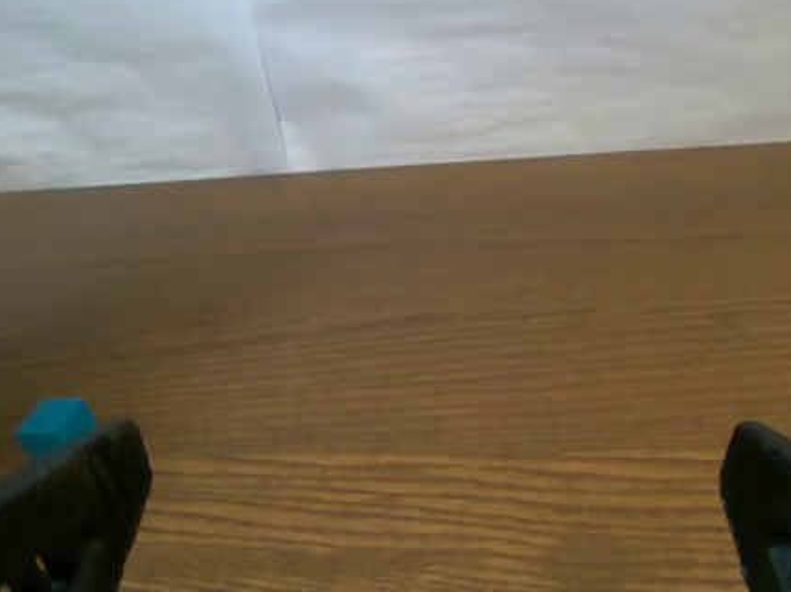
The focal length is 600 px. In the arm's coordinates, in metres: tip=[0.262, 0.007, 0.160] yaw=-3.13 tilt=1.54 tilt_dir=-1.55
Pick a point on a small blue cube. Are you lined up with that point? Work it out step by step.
Small blue cube: at (59, 418)
Spot straight below the gripper: below the picture
Gap right in the picture ≈ -0.228 m
Gap up in the picture ≈ 0.172 m
Picture right, in the arm's axes = (cos(yaw), sin(yaw)) = (cos(-3.13), sin(-3.13)) = (-1.000, -0.012)
Picture up, in the arm's axes = (-sin(yaw), cos(yaw)) = (0.012, -1.000)
Move = gap right × picture right + gap up × picture up = -0.228 × (-1.000, -0.012) + 0.172 × (0.012, -1.000) = (0.230, -0.169) m
Goal = tip + move = (0.262, 0.007) + (0.230, -0.169) = (0.492, -0.162) m
Length of the move = √(0.230² + (-0.169)²) = 0.285 m
Lined up (within 0.02 m)? 0.285 ≥ 0.02, so no
